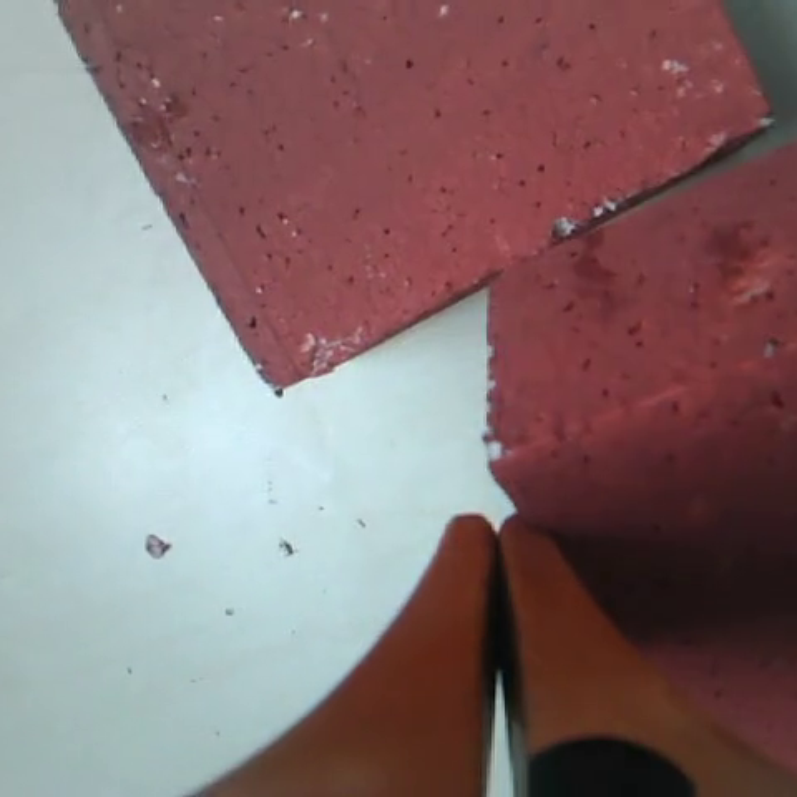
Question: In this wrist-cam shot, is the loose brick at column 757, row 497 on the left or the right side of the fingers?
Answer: Pretty sure it's right.

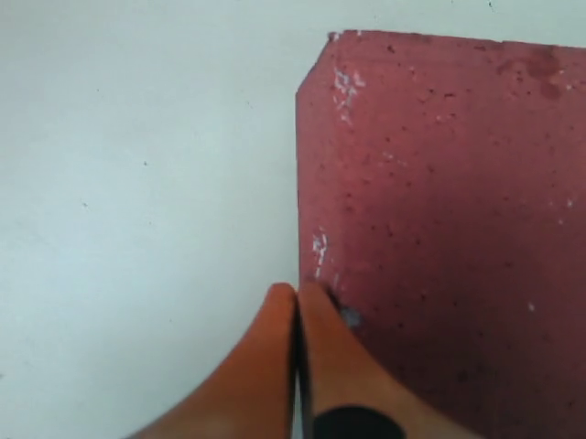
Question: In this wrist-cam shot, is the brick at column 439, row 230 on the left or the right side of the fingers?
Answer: Pretty sure it's right.

